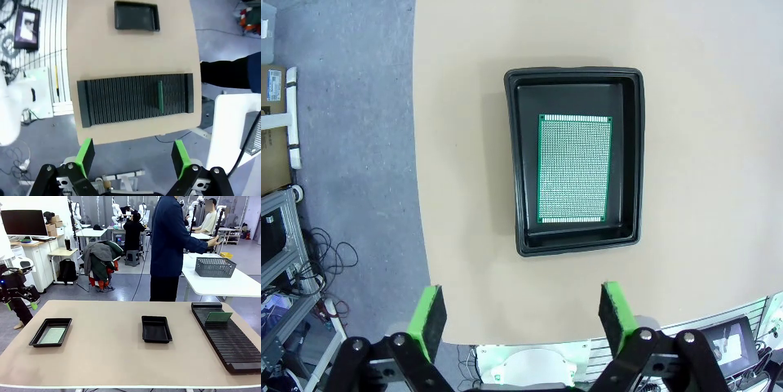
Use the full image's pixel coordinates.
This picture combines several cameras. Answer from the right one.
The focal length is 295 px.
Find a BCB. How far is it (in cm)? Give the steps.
Position in the image: (575, 167)
Opposite edges: (573, 221), (575, 115)
Size in the image = √((575 − 573)² + (221 − 115)²) = 106 px
Real size ≈ 11.8 cm
Depth = focal length × real size / size in the image = 295 × 11.8 / 106 = 32.8 cm
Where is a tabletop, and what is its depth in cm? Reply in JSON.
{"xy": [717, 270], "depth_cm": 37.5}
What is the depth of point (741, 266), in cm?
37.9
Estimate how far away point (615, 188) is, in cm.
32.4
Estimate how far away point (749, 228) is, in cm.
35.9
